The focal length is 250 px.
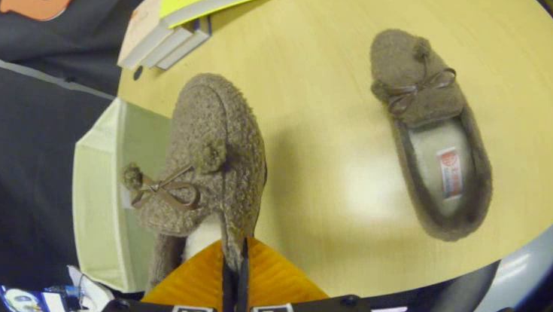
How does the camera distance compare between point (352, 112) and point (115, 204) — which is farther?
point (352, 112)

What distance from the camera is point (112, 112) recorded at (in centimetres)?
28.2

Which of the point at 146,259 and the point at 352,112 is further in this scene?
the point at 352,112

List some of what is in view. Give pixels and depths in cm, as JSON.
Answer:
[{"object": "storage box", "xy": [105, 197], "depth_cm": 37.1}, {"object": "pale wooden tabletop", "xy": [316, 70], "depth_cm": 33.4}]

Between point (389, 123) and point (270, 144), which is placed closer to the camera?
point (389, 123)

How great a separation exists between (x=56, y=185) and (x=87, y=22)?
774 millimetres

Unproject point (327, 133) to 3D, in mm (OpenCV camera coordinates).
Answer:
(66, -32, 311)

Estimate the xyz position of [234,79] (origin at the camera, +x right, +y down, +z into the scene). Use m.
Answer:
(-0.071, -0.155, 0.412)

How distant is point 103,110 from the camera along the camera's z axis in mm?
926

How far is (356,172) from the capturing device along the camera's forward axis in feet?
0.935

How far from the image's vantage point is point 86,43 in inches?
25.36

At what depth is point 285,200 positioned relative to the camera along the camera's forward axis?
0.323 m

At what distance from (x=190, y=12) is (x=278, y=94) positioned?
276 mm

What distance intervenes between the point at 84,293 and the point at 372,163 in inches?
45.40

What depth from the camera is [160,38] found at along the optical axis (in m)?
0.422

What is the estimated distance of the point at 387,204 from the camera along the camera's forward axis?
26.0 centimetres

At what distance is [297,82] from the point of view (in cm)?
34.7

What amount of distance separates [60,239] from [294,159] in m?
1.100
